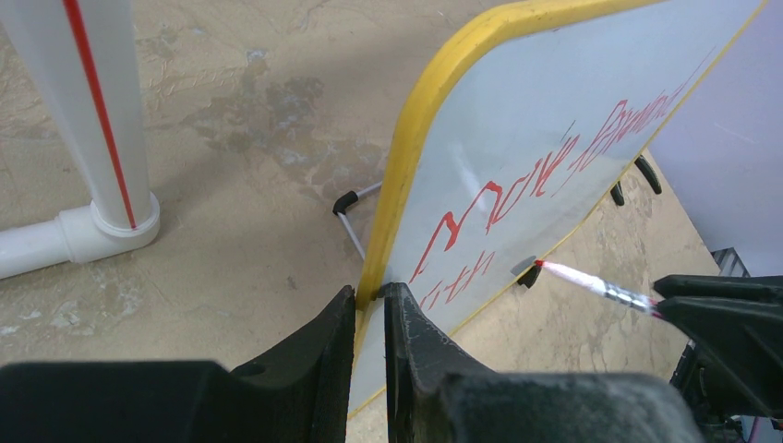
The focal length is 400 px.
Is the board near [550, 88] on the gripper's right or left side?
It's right for the board near [550, 88].
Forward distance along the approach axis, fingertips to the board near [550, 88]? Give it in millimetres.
32 mm from the fingertips.
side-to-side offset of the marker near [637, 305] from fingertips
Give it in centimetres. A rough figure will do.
Around 14 cm to the right.
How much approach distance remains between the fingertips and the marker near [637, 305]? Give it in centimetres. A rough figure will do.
3 cm.
